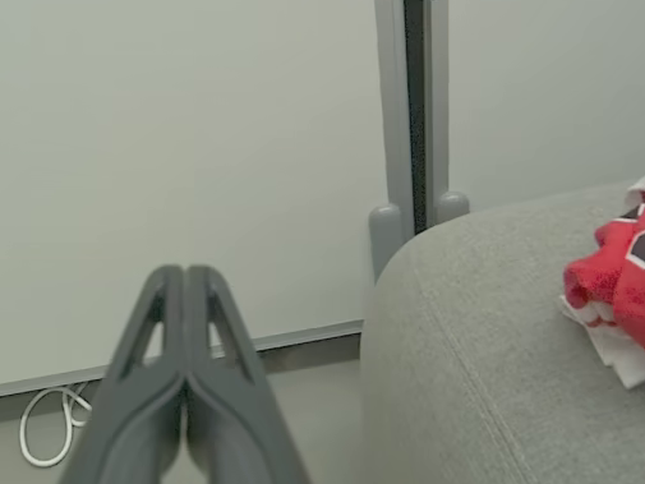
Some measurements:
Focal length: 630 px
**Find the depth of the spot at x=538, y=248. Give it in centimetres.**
about 44.1cm

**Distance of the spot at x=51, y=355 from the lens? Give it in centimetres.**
about 79.3cm

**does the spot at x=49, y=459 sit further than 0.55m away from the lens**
yep

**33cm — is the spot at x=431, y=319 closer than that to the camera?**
nope

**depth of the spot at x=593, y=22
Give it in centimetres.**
about 74.1cm

